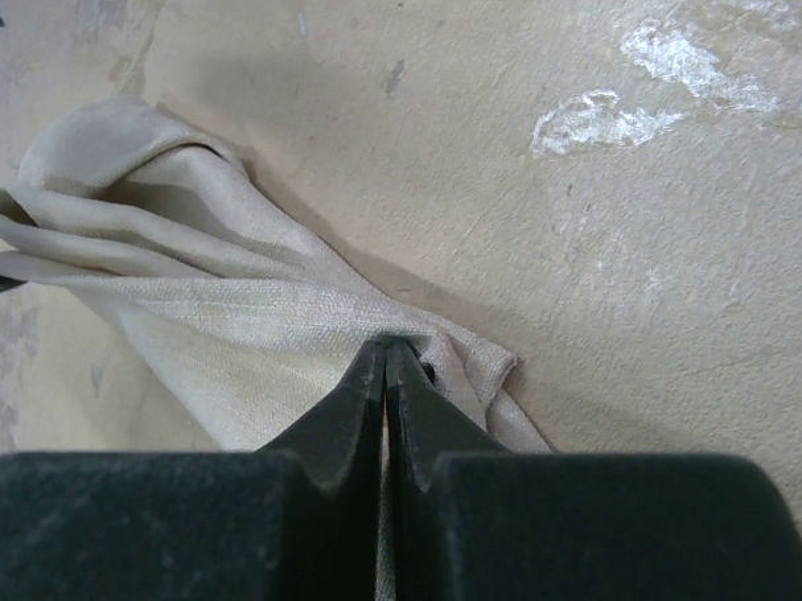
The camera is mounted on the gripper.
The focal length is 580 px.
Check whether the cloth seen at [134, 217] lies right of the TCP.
No.
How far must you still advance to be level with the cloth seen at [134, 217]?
That'd be 6.8 cm.
